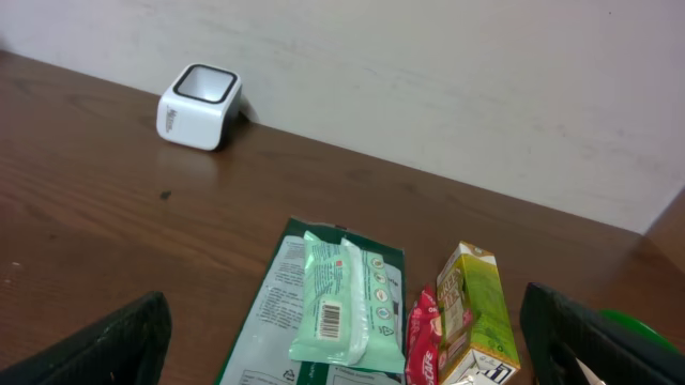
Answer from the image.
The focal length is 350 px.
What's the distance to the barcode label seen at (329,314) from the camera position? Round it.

It's 26 cm away.

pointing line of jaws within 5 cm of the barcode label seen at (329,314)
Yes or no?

no

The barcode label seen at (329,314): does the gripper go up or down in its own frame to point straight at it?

Move the gripper down.

